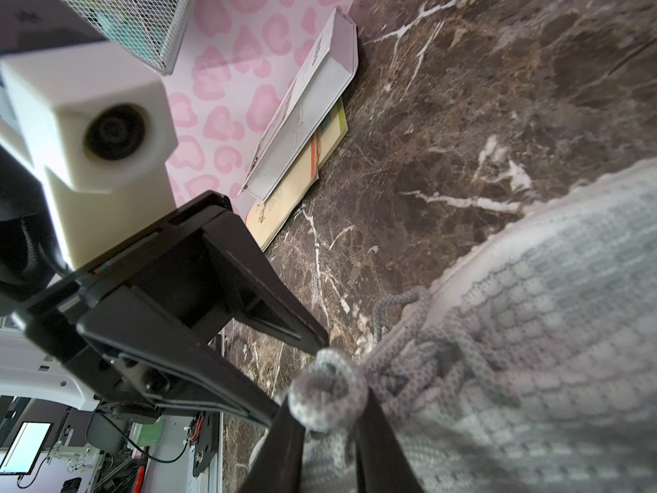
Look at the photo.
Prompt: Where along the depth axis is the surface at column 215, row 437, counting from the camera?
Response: 37.7 cm

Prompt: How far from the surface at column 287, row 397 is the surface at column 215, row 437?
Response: 38.3 cm

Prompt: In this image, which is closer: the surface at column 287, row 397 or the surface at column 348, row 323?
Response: the surface at column 287, row 397

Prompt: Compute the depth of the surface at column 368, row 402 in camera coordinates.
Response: 8.4 cm

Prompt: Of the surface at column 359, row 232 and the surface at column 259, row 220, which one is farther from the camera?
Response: the surface at column 259, row 220

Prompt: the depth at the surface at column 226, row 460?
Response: 33.7 cm

